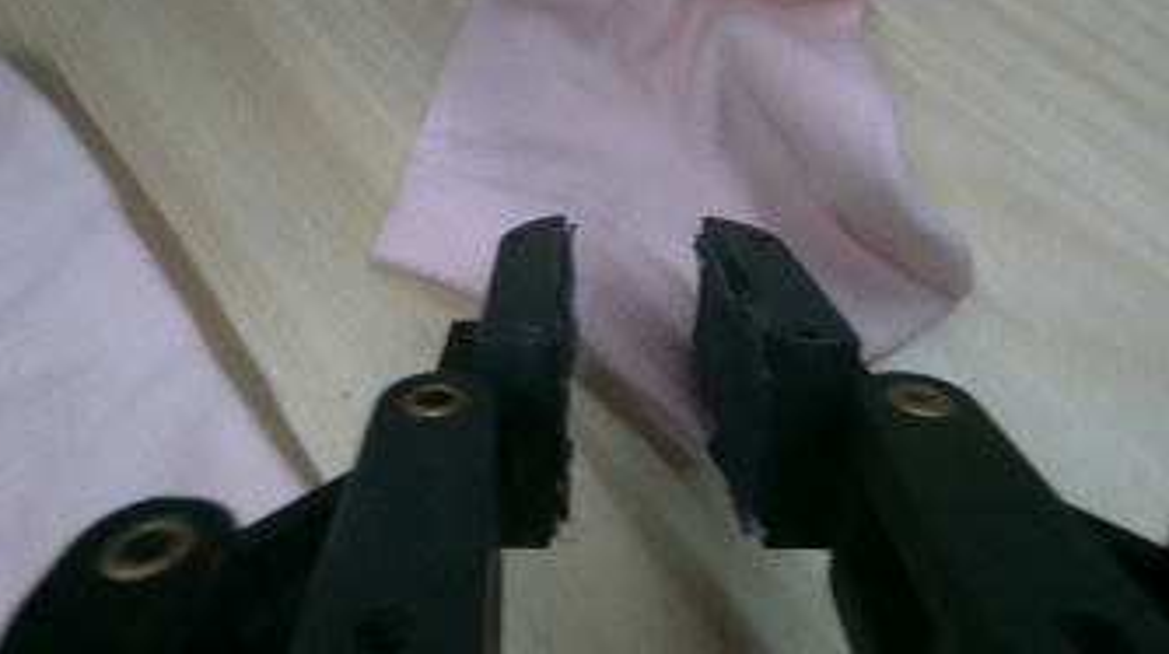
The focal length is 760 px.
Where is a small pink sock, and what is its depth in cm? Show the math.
Position in the image: (659, 99)
Edges: (421, 129), (894, 129)
Apparent size = 894 - 421 = 473 px
Actual size ≈ 7.5 cm
Distance from the camera = focal length · actual size / apparent size = 760 · 7.5 / 473 = 12.1 cm
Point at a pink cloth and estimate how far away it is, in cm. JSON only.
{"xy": [36, 407], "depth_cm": 11.9}
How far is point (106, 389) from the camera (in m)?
0.119
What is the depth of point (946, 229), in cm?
11.7
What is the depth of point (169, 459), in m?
0.113
